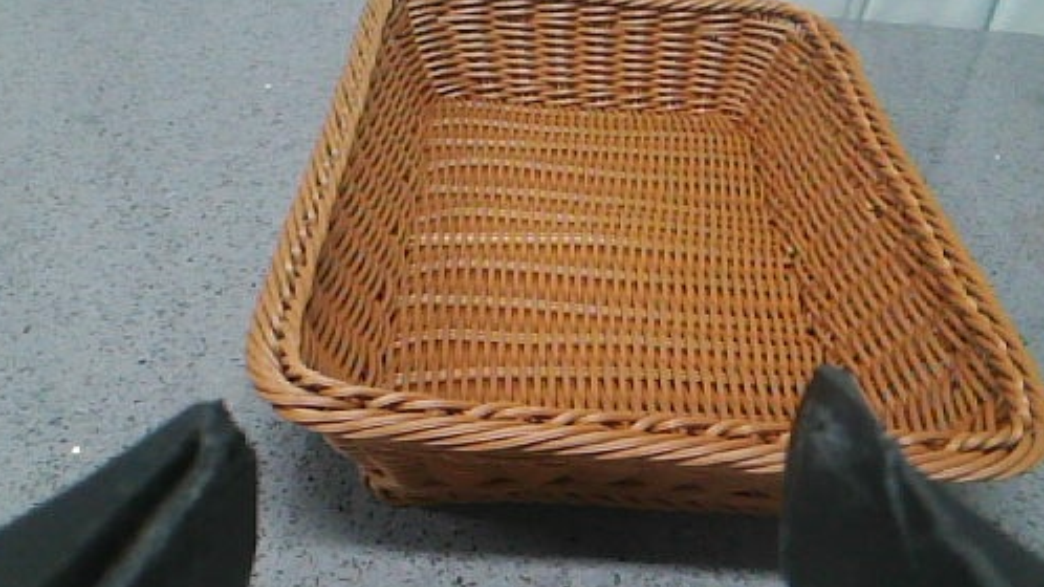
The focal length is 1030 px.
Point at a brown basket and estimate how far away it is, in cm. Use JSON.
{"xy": [594, 216], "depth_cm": 48.3}
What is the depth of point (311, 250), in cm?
34.3
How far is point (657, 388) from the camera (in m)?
0.388
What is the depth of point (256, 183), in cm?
49.6
